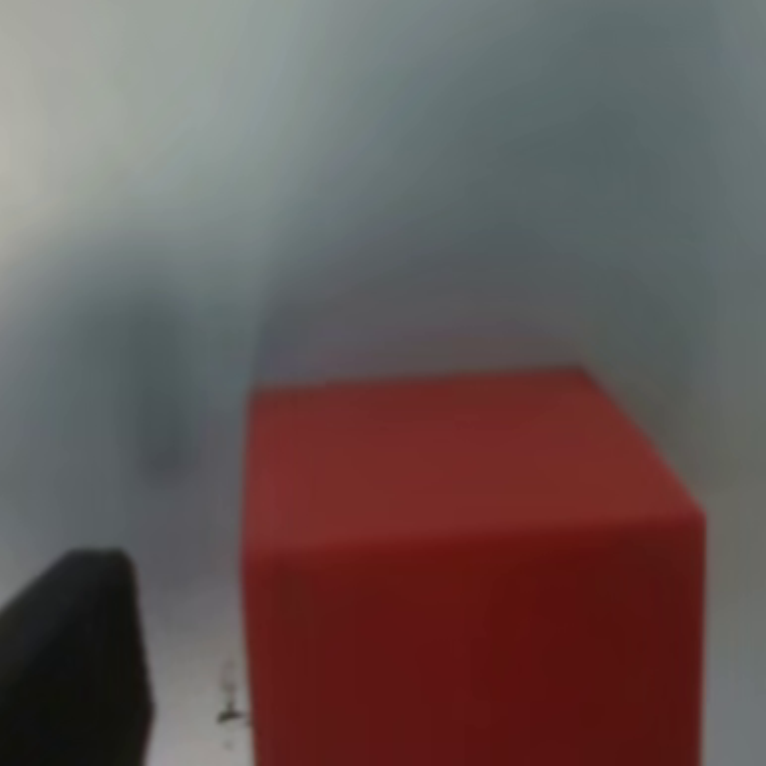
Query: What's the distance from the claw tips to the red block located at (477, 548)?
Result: About 2.8 cm.
